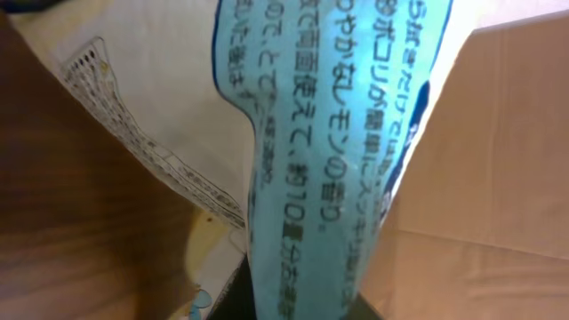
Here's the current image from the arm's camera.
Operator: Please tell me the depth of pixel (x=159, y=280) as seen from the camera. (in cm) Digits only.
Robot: 16.1
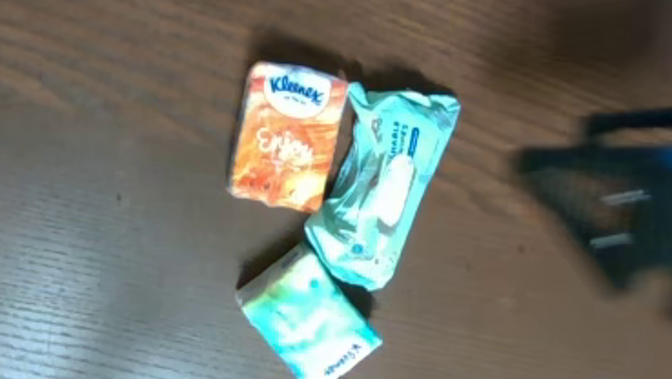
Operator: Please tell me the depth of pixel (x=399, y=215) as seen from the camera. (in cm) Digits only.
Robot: 33.5
